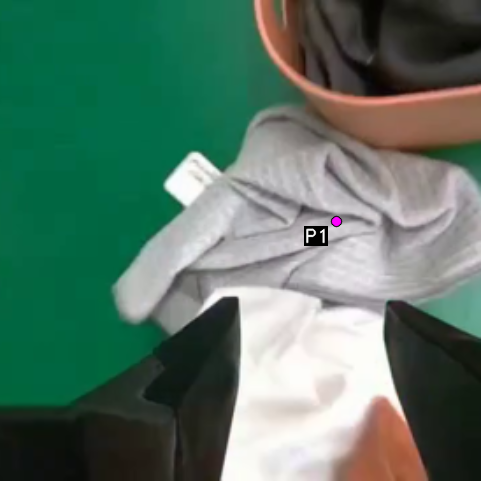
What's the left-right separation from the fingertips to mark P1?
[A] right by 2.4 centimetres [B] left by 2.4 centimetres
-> A
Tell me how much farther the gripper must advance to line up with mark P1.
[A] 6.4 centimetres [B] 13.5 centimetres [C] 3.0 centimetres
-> B
